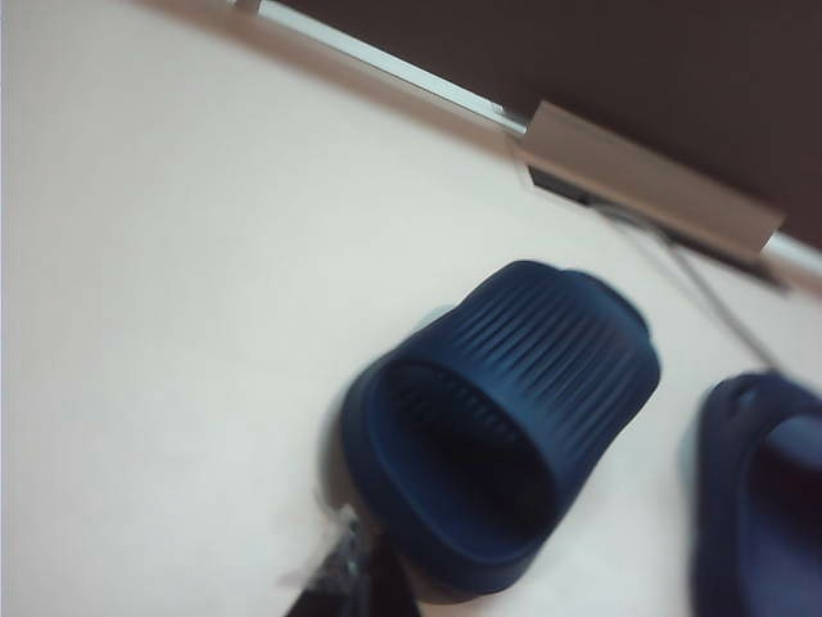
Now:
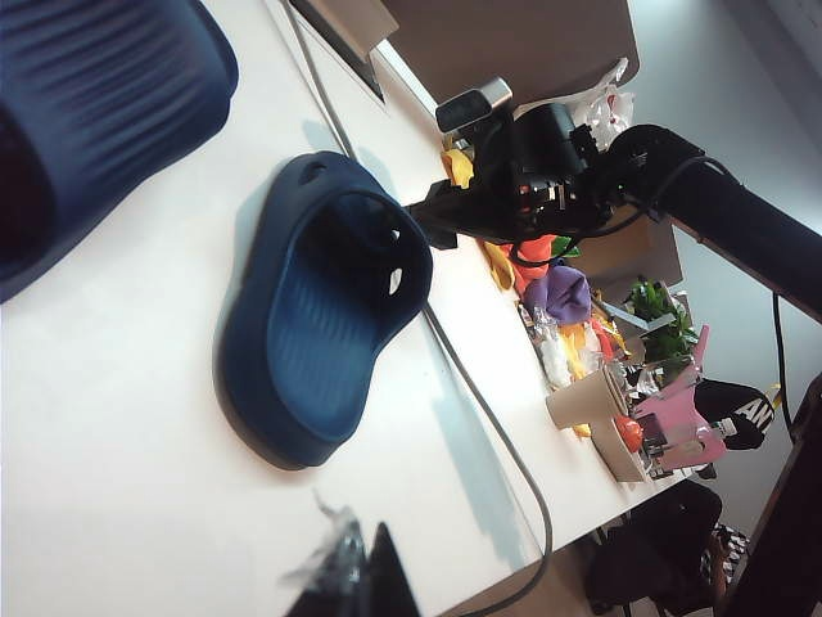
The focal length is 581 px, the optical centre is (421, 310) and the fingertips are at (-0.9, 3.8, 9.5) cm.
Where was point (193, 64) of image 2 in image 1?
[627, 349]
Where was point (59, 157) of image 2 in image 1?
[554, 450]
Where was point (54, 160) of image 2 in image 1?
[551, 452]
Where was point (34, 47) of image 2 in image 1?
[525, 372]
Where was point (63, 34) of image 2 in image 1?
[540, 357]
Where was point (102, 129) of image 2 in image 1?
[576, 420]
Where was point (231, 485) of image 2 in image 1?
out of view
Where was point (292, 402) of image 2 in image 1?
out of view
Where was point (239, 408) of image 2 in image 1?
out of view
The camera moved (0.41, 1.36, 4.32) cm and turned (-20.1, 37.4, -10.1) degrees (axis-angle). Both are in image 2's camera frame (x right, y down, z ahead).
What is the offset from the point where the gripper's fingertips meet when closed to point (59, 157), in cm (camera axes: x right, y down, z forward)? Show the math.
Match in image 1: (554, 450)
Lens distortion: small
With the camera's turn undone = (554, 450) rotated by (20.1, -37.4, 10.1) degrees = (145, 225)
Shift in x = 145 - 59 = 86 px
Pixels from centre = 145 - 421 = -276 px
Depth = (focal length · move right - pixels from centre · move ahead) / shift = (581 · 0.41 - (-276) · 4.32) / 86 = (238.21 - (-1192.32)) / 86 = 1430.53 / 86 = 16.6 cm
Right of the camera = (x - centre x) · depth / focal length = (59 - 421) · 16.6 / 581 = -10.3 cm
Down from the camera = (y - centre y) · depth / focal length = (157 - 310) · 16.6 / 581 = -4.4 cm
Offset = (right, down, depth) - fingertips = (-10.3, -4.4, 16.6) - (-0.9, 3.8, 9.5) = (-9.4, -8.2, 7.1) cm
Between the fingers? no
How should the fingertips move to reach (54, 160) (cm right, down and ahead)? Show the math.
Match in image 1: (551, 452)
Lens distortion: small
With the camera's turn undone = (551, 452) rotated by (20.1, -37.4, 10.1) degrees = (142, 227)
Shift in x = 142 - 54 = 88 px
Pixels from centre = 142 - 421 = -279 px
Depth = (focal length · move right - pixels from centre · move ahead) / shift = (581 · 0.41 - (-279) · 4.32) / 88 = (238.21 - (-1205.28)) / 88 = 1443.49 / 88 = 16.4 cm
Right of the camera = (x - centre x) · depth / focal length = (54 - 421) · 16.4 / 581 = -10.4 cm
Down from the camera = (y - centre y) · depth / focal length = (160 - 310) · 16.4 / 581 = -4.2 cm
Offset = (right, down, depth) - fingertips = (-10.4, -4.2, 16.4) - (-0.9, 3.8, 9.5) = (-9.5, -8.0, 6.9) cm
Between the fingers? no
